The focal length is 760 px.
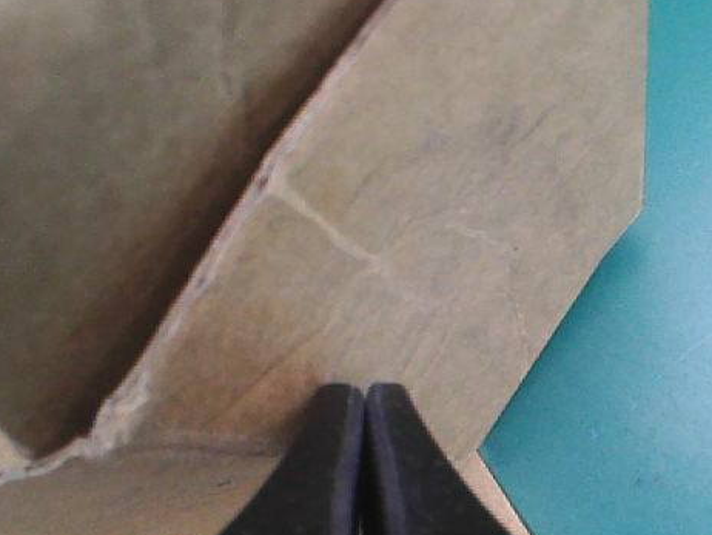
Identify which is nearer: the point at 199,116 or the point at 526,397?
the point at 199,116

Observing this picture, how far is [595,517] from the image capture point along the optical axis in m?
0.254

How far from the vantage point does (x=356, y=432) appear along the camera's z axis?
0.334 feet

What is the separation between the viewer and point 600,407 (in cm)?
26.2

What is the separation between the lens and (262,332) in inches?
4.11

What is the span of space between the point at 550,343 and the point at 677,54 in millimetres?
117

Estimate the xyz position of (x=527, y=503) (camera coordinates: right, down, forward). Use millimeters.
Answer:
(58, 80, 263)

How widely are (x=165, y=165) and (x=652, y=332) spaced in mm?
218

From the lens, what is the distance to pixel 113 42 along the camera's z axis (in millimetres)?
73

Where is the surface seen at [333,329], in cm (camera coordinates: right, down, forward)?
(-0.3, 1.0, 11.9)

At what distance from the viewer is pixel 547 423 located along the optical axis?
267mm

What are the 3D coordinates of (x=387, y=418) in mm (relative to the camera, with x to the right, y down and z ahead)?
(4, 21, 105)

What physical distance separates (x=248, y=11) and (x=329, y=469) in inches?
2.10

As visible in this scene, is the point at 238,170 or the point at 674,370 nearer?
the point at 238,170

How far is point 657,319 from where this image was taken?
26.2 centimetres

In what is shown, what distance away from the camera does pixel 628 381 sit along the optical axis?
26.1cm

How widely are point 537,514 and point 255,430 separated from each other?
0.573ft

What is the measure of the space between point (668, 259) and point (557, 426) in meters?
0.069

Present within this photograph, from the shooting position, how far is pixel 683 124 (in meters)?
0.275

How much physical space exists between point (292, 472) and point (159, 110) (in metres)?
0.044

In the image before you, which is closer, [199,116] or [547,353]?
[199,116]
